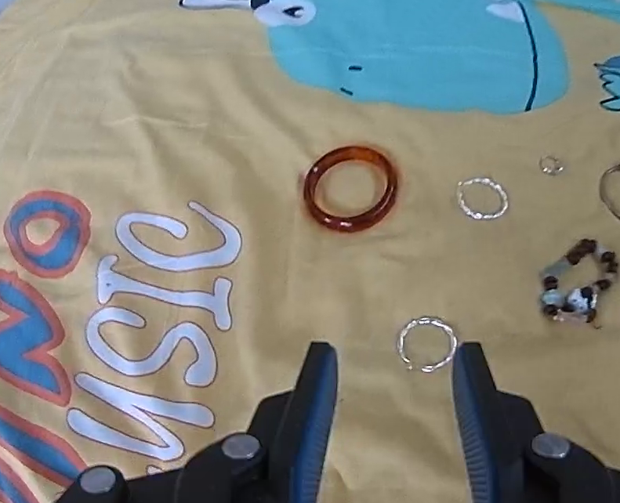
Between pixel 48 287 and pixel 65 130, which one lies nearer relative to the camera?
pixel 48 287

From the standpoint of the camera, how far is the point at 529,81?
40.7 cm

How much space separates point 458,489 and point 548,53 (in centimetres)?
42.2

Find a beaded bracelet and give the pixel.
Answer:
(583, 280)

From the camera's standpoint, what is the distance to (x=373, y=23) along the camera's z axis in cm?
47.2

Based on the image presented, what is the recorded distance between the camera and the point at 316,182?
38.3 centimetres

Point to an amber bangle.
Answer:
(354, 190)

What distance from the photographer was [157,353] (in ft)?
1.053

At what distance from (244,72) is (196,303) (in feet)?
0.789

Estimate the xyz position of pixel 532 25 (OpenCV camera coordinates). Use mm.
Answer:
(239, -253, 450)

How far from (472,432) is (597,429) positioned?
0.245 metres

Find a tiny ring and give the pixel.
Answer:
[550, 164]

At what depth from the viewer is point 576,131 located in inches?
14.65

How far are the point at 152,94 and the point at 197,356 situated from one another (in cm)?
27.3

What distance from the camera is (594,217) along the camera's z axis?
0.335m

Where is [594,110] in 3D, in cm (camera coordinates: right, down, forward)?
(26.3, -13.3, 38.0)

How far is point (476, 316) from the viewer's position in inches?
12.42

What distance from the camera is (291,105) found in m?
0.424

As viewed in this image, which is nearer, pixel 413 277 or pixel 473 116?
pixel 413 277

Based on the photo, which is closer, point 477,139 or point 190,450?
point 190,450
